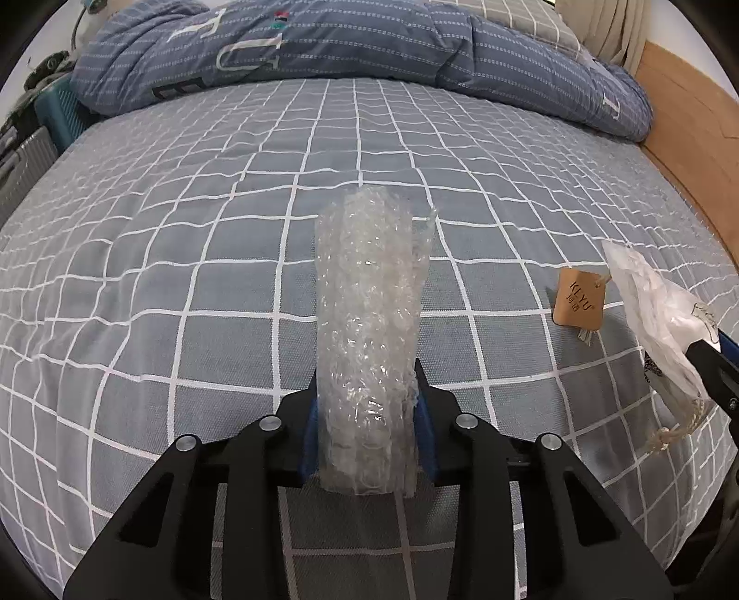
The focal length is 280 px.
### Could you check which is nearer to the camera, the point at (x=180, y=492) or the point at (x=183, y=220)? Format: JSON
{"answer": "point at (x=180, y=492)"}

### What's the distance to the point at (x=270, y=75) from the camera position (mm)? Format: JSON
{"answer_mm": 432}

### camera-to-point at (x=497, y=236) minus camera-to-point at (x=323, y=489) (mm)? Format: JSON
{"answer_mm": 83}

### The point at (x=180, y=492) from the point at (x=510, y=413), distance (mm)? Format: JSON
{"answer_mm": 132}

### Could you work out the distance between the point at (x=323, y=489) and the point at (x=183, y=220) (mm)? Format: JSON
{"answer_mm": 190}

